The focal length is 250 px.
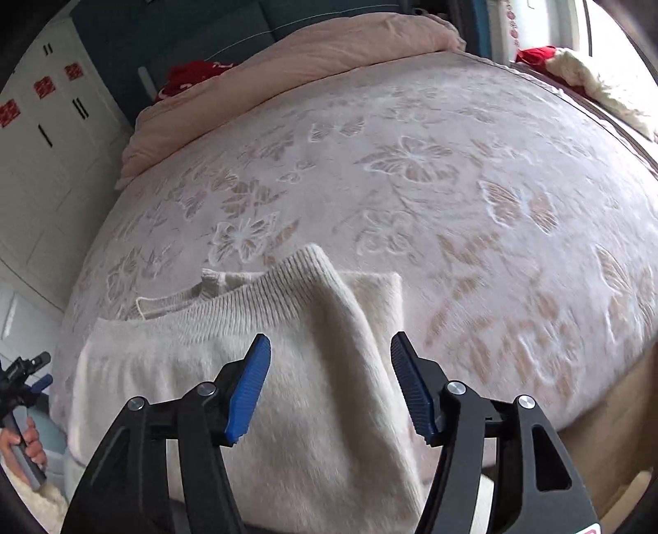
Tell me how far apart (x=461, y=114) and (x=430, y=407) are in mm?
480

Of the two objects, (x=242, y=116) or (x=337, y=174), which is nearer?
(x=337, y=174)

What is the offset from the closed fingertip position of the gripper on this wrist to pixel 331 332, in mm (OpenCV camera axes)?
(-1, 1, 36)

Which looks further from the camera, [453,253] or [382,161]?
[382,161]

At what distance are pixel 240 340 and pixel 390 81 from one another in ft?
2.43

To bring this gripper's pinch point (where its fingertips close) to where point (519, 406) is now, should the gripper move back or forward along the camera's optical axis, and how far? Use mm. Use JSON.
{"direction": "back", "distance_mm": 72}

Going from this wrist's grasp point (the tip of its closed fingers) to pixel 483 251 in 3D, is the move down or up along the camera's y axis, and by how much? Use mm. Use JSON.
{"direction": "up", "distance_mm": 58}

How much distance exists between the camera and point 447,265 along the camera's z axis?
19.7cm

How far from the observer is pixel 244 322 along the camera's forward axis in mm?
190

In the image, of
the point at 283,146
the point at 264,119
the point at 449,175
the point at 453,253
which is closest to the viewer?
the point at 453,253

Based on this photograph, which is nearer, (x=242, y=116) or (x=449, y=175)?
(x=449, y=175)

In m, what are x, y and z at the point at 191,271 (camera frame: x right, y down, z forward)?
(-0.176, -0.005, 0.287)

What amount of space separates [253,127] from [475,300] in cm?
64.4

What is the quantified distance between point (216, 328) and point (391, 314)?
14.0cm

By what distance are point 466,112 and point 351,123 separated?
0.730 feet

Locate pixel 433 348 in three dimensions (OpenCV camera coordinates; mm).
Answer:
(74, 53, 168)

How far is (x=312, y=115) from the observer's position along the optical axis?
1.615ft

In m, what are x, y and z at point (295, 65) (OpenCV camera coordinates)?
(-0.129, -0.785, 0.699)

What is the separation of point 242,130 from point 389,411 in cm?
71.6

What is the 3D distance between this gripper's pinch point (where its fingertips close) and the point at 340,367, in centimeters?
3.3

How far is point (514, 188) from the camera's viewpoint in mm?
222

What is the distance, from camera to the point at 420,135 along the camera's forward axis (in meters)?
0.33

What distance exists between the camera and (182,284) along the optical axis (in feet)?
0.91

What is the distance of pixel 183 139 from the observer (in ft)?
2.42

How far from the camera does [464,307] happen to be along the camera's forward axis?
0.18 metres

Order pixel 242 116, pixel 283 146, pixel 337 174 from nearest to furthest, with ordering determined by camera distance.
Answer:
pixel 337 174
pixel 283 146
pixel 242 116

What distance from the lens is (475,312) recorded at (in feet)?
0.56
